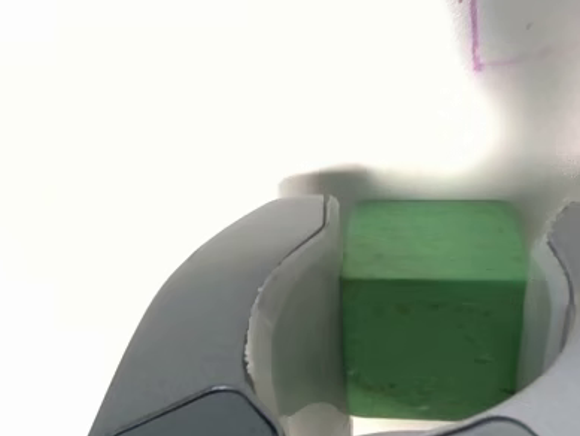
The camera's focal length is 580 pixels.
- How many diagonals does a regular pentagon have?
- A regular pentagon has five diagonals.
- What's the range from the camera to the point at (172,75)? Answer in a sentence.
- In camera coordinates, the point at (172,75) has a depth of 14.5 cm.
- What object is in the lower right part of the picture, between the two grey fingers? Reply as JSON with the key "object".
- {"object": "green block"}
- Which one's nearer, the point at (316,169) or the point at (462,308)? Answer in a sentence.
- Looking at the point at (316,169) and the point at (462,308), what sits nearer the lens is the point at (462,308).
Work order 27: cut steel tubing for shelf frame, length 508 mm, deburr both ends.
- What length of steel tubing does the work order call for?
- The work order calls for a length of 508 mm.
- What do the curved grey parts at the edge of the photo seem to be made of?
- They seem to be made of smooth, hard plastic.
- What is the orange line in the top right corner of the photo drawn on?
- The line in the top right corner is pinkish purple rather than orange, and it is on a pale surface.
- What's the distance to the green cube at (433,309) from the camera position? Answer in a sentence.
- By my estimate, the green cube at (433,309) is 11.0 cm from the camera.
